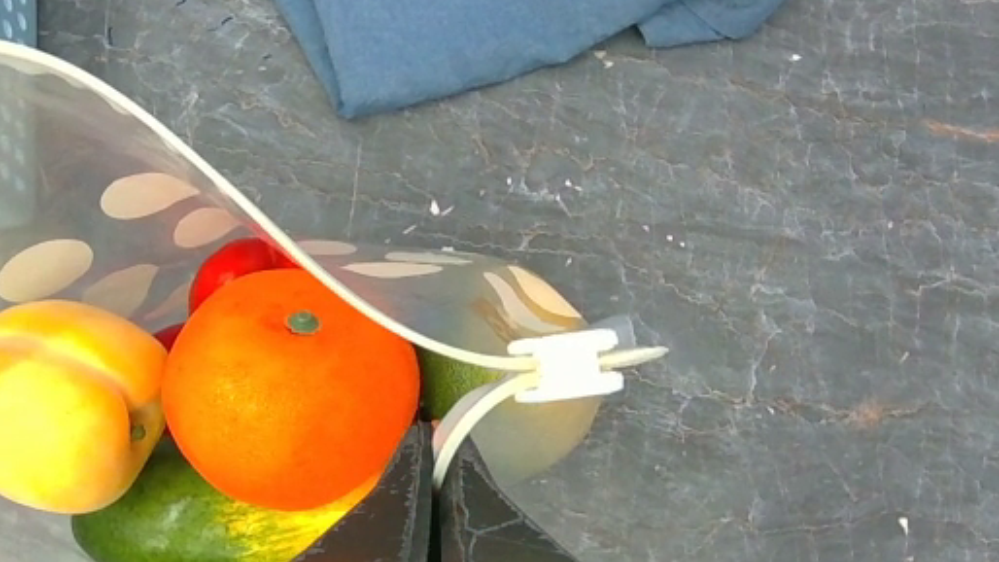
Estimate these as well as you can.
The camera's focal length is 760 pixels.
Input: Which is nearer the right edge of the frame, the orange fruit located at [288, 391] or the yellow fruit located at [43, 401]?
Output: the orange fruit
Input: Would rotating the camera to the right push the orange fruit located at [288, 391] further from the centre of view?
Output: yes
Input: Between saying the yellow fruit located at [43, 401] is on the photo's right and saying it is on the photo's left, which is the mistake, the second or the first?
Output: the first
